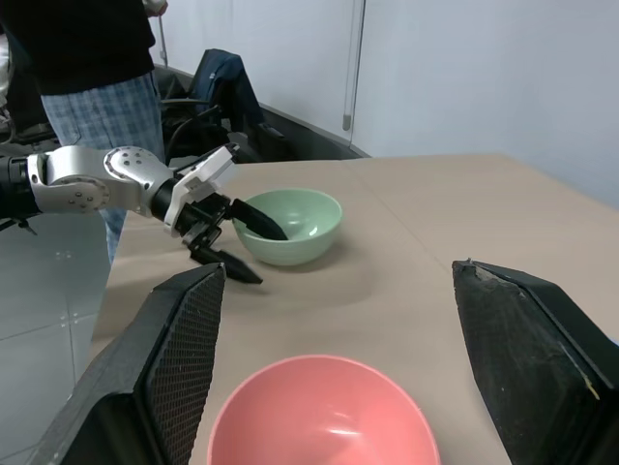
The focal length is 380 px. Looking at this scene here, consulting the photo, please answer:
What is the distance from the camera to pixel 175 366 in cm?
6.8

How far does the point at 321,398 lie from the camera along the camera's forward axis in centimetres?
28.3

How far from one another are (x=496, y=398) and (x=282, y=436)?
22.8 centimetres

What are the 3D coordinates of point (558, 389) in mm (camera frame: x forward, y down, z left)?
(61, 26, -41)

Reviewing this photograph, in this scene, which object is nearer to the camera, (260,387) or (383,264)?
(260,387)

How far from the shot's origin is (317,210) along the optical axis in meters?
0.516

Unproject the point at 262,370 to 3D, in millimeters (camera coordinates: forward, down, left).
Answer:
(263, 96, 29)

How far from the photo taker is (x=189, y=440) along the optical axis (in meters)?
0.075

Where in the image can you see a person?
(87, 67)

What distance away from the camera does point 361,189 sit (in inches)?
26.05

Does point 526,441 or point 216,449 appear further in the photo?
point 216,449

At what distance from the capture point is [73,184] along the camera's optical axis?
35.2 centimetres

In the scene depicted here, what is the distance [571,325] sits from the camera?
6.5 centimetres

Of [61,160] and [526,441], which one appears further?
[61,160]

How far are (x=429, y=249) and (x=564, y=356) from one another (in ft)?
1.509

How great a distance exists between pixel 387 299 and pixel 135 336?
0.371 m

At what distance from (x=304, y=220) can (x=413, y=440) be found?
31.8cm

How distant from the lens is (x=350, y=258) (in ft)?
1.565
